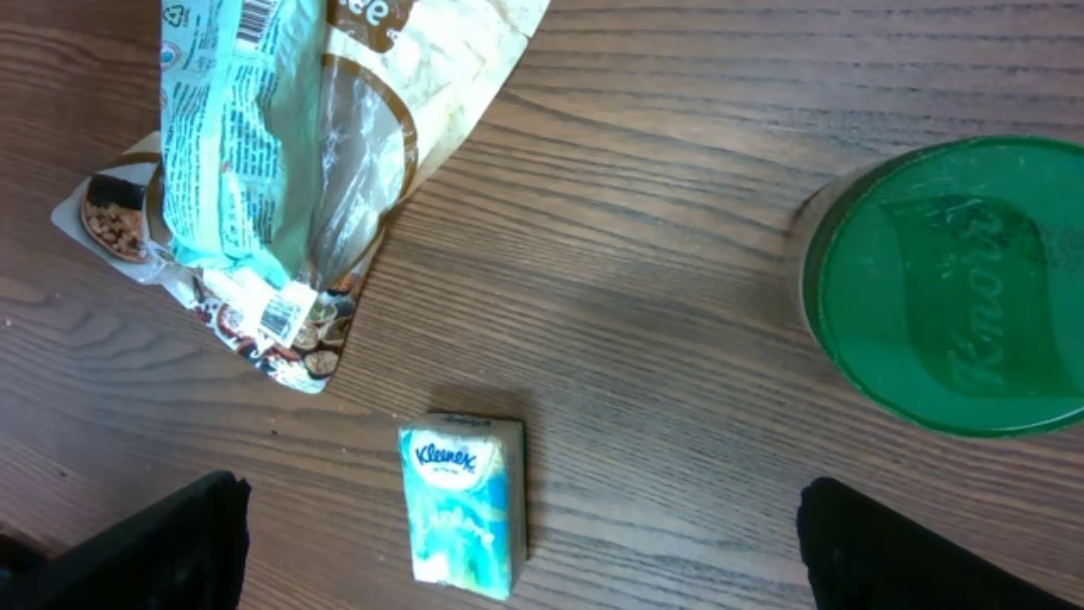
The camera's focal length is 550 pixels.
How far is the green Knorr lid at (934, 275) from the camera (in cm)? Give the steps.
True size ≈ 6.3 cm
Edge pixels: (934, 144), (934, 429)
Apparent size = 429 - 144 = 285 px
Distance from the camera = focal length * true size / apparent size = 550 * 6.3 / 285 = 12.2 cm
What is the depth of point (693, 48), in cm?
20.3
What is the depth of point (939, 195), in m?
0.116
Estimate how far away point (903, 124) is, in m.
0.185
